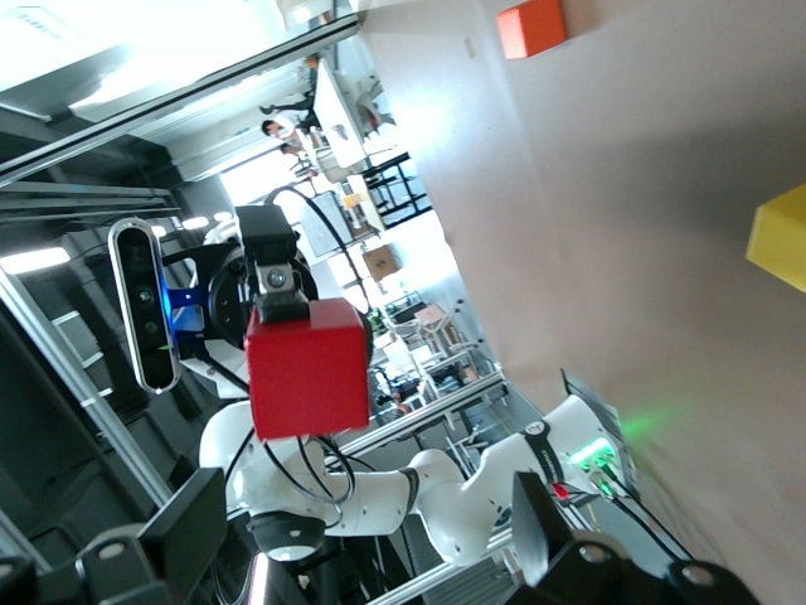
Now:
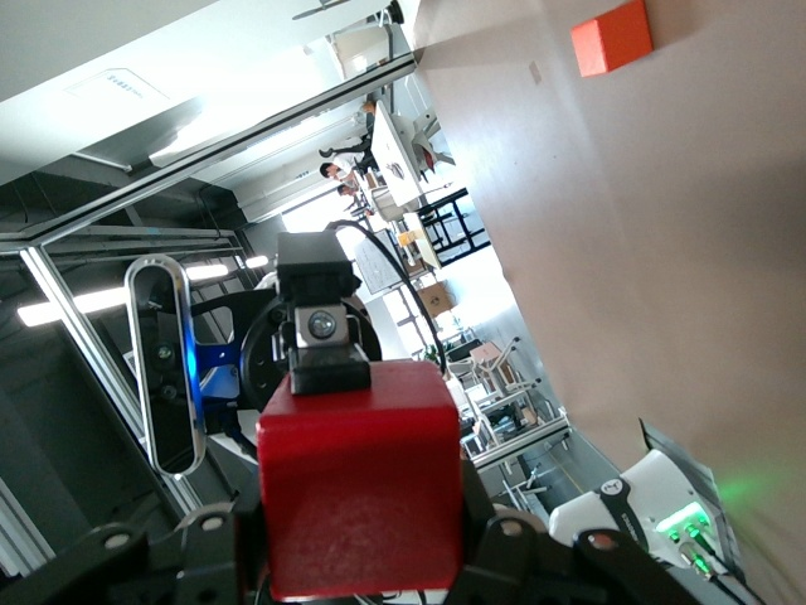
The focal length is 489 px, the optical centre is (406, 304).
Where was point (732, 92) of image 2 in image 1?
[626, 83]
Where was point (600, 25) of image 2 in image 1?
[520, 14]
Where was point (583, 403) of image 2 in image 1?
[515, 358]
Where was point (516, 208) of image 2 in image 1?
[455, 175]
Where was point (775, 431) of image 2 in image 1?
[660, 372]
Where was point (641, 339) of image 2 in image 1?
[561, 297]
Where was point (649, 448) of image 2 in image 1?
[568, 394]
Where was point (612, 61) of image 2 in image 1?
[531, 47]
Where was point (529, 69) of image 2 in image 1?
[465, 44]
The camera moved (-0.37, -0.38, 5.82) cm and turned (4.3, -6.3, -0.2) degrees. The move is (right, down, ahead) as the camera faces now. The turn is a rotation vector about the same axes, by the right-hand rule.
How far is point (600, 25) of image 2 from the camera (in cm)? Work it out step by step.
Match in image 1: (520, 14)
Lens distortion: small
Without the rotation = (520, 14) rotated by (-4.3, 6.3, 0.2) degrees = (573, 54)
Shift in y = 54 - 25 = 29 px
Pixels from centre = 54 - 304 = -250 px
Depth = (focal length × move down - pixels from centre × move ahead) / shift = (489 × (-0.38) - (-250) × 5.82) / 29 = (-185.82 - (-1455)) / 29 = 1269.18 / 29 = 43.8 cm
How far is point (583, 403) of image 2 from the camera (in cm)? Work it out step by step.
Match in image 1: (515, 358)
Lens distortion: small
Without the rotation = (515, 358) rotated by (-4.3, 6.3, 0.2) degrees = (574, 398)
Shift in x = 574 - 583 = -9 px, too small to triangulate
Estimated depth ≈ 124.3 cm
